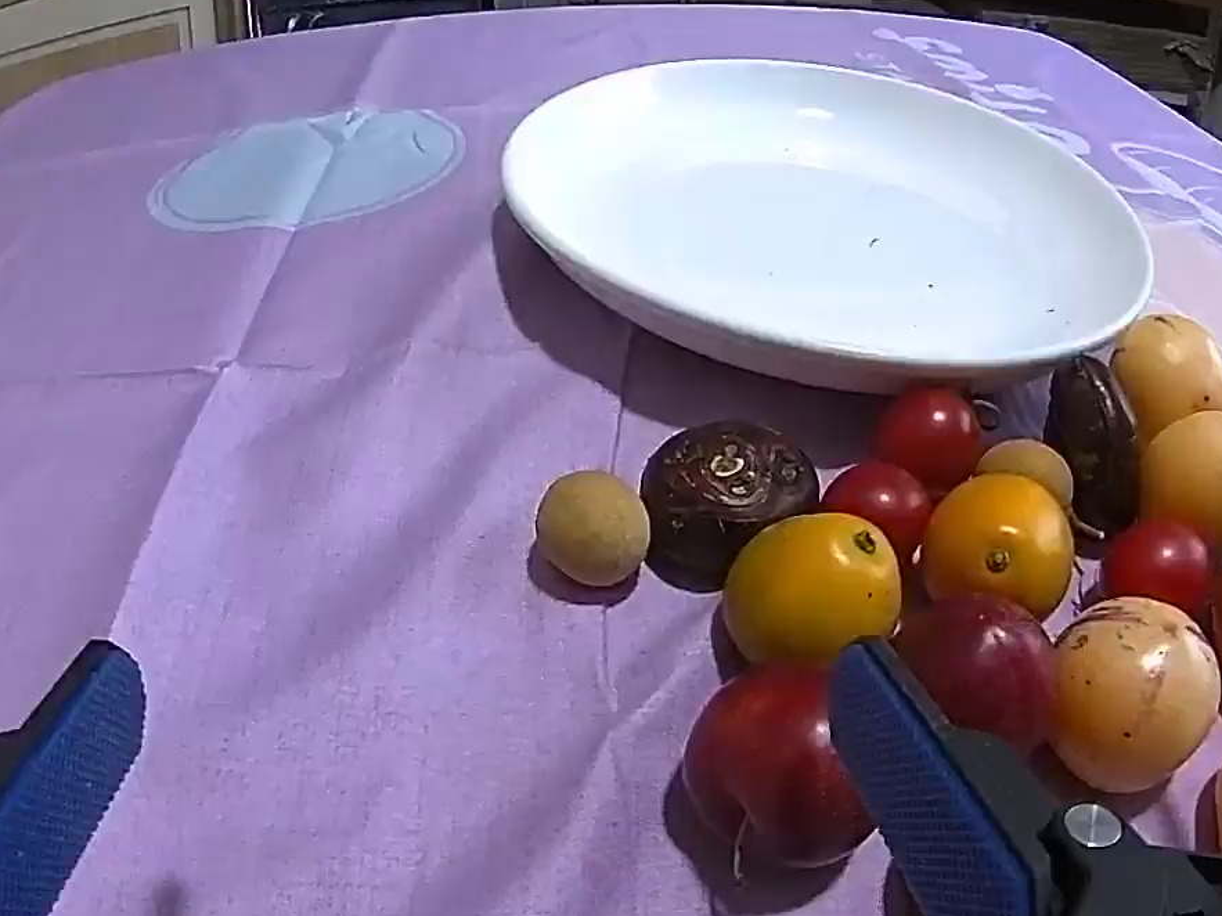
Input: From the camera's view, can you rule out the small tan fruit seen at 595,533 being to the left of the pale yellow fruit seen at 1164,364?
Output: No
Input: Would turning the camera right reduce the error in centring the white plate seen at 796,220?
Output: Yes
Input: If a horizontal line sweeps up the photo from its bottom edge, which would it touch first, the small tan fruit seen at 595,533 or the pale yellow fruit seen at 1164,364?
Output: The small tan fruit
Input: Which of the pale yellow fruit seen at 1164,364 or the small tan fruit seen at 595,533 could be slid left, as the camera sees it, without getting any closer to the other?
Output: The small tan fruit
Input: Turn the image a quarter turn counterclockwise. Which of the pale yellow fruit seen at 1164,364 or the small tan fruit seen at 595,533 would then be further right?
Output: The small tan fruit
